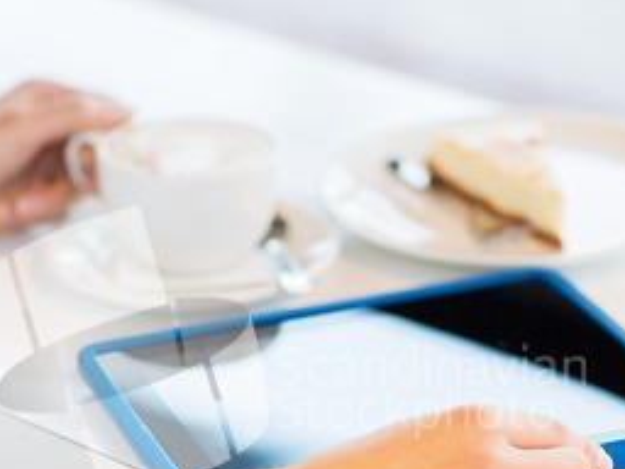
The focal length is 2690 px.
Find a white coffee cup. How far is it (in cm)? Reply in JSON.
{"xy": [186, 189], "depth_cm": 123.5}
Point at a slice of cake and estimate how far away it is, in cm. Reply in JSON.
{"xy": [501, 172], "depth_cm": 131.1}
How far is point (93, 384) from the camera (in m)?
1.17
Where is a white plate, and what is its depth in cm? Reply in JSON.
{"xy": [582, 164], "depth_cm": 139.1}
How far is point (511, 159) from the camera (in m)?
1.32
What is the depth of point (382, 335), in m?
1.19
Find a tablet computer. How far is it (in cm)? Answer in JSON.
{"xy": [391, 379], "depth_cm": 116.0}
